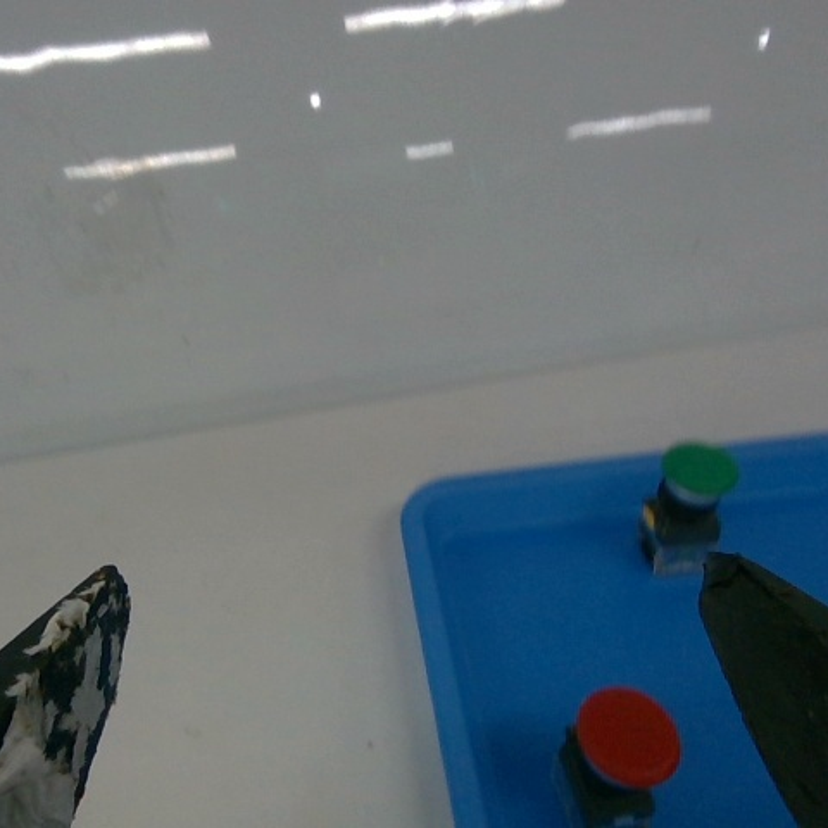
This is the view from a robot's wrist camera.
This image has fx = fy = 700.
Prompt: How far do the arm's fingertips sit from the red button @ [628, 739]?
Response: 20.5cm

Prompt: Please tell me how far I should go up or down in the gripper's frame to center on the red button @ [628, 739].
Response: down 16.0cm

